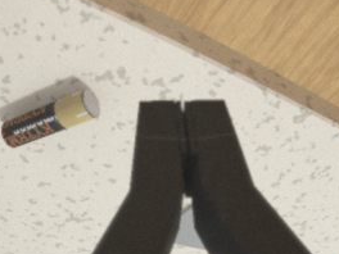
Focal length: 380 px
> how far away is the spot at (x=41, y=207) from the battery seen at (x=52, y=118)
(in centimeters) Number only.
12.8
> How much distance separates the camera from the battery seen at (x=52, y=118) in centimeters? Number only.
21.3
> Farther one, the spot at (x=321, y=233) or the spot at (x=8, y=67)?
spot at (x=321, y=233)
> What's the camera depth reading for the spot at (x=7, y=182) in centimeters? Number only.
28.5
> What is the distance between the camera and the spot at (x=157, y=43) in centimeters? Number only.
19.9
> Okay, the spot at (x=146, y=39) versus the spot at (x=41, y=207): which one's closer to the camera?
spot at (x=146, y=39)
